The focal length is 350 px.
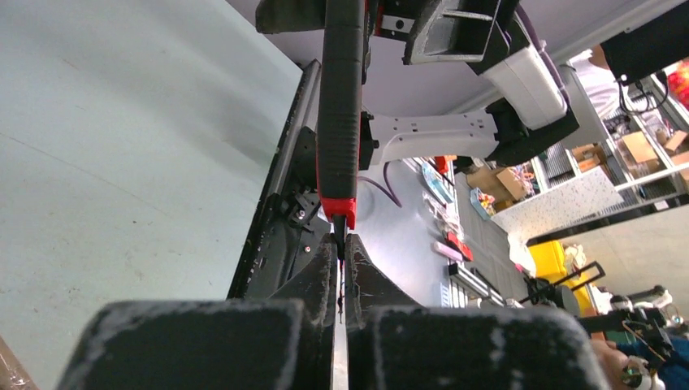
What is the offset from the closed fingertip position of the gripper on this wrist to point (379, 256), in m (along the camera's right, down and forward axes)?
(0.064, 0.098, 0.523)

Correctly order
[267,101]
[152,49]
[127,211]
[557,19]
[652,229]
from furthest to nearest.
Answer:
[652,229] → [557,19] → [267,101] → [152,49] → [127,211]

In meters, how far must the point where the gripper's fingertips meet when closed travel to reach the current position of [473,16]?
0.166

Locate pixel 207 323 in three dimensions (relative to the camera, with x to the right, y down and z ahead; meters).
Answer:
(-0.013, 0.012, 0.033)

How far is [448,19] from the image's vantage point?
21.8 cm

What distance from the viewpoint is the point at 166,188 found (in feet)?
1.362

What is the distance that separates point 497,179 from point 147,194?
3.784 meters

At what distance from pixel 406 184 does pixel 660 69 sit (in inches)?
22.94

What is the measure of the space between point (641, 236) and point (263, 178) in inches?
184.90

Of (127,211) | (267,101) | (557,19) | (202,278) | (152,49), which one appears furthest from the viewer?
(557,19)

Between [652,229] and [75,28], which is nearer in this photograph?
[75,28]

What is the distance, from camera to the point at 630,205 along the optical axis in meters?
3.687

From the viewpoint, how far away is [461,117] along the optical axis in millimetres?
519

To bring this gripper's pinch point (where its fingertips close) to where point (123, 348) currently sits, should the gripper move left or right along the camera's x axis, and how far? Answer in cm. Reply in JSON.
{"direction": "left", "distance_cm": 1.8}

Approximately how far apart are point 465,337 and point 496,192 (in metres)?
4.114

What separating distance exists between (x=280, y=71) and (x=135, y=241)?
16.99 inches

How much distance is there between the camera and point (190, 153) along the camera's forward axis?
1.503 ft

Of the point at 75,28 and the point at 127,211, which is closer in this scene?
the point at 127,211

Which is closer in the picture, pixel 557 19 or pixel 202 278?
pixel 202 278

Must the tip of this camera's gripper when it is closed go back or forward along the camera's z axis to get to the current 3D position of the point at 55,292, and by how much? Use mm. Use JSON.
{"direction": "forward", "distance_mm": 155}

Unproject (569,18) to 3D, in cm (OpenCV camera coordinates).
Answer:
(42.4, -33.8, 65.8)

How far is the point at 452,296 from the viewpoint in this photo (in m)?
0.830

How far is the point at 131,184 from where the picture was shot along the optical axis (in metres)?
0.387

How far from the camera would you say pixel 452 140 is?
50.4 centimetres

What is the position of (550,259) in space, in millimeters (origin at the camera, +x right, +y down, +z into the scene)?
(2319, 726, 3953)

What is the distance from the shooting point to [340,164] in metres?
0.132

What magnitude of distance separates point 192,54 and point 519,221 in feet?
13.839
